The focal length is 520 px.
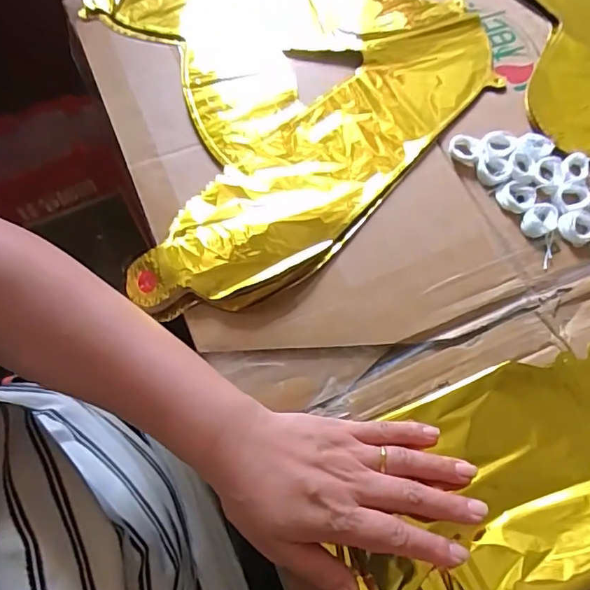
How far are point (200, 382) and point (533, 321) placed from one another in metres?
0.247

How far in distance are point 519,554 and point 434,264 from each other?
0.213 m

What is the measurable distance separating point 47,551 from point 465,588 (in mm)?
260

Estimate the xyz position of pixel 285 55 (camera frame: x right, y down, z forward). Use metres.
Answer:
(-0.006, -0.223, 0.516)

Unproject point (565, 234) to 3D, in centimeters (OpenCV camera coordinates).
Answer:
(21.9, -4.7, 41.5)

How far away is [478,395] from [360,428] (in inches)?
3.40

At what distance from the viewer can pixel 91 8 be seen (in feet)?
1.817

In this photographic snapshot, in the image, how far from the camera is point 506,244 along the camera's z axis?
41.6cm

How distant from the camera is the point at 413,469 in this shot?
31.1cm

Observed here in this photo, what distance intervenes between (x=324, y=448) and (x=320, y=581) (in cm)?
7.7

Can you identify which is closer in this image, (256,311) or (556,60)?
(256,311)

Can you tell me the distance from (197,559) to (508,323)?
340mm

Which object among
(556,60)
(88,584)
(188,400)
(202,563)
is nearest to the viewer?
(188,400)

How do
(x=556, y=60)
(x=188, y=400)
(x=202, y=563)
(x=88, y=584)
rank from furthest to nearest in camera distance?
(x=556, y=60) → (x=202, y=563) → (x=88, y=584) → (x=188, y=400)

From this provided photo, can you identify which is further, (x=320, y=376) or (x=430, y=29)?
(x=430, y=29)

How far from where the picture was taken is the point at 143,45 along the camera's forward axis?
0.533 m

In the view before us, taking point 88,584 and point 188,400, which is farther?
point 88,584

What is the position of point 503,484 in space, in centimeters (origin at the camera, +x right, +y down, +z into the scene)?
(13.6, 12.4, 32.1)

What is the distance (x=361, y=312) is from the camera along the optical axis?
0.388 m

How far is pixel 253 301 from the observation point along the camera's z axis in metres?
0.387

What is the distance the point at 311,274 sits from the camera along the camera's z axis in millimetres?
393

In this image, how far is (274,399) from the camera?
0.362 m

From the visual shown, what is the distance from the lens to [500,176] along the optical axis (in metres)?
0.440
